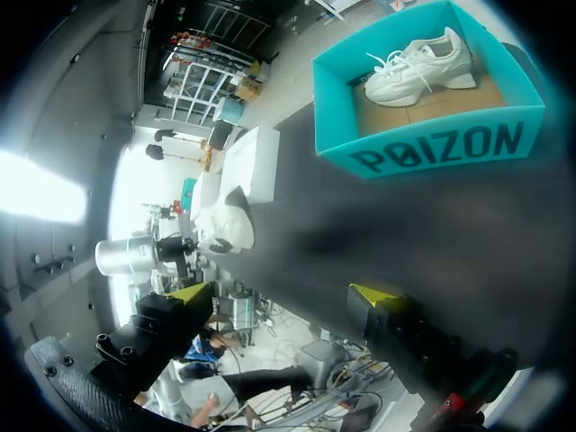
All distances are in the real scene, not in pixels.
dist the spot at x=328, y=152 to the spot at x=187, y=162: 480.5 cm
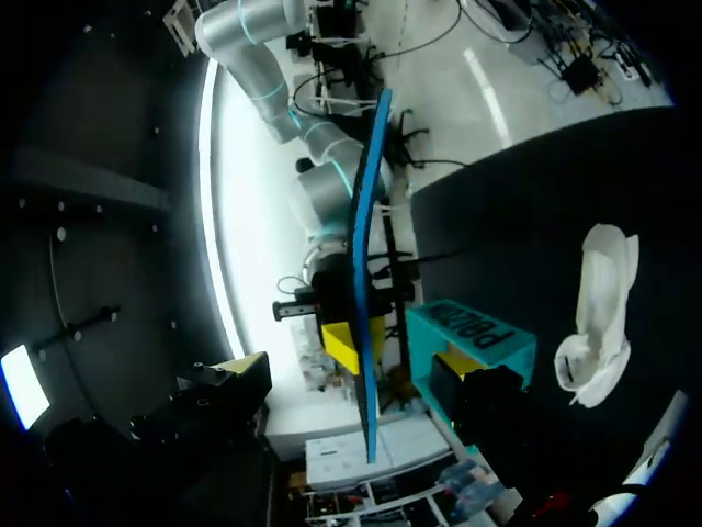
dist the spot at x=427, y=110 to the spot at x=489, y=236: 183.5 cm
